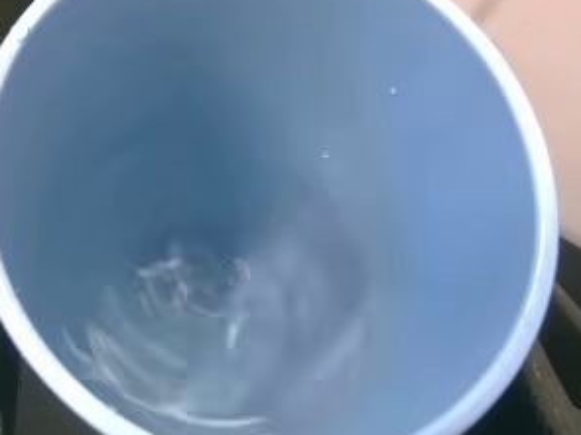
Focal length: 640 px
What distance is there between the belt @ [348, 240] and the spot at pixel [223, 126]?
can't see any belt
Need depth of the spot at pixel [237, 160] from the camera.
approx. 13.2 cm
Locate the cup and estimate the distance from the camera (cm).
[257, 132], 12.7 cm
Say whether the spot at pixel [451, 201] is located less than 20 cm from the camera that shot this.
yes
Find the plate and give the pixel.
no plate in view
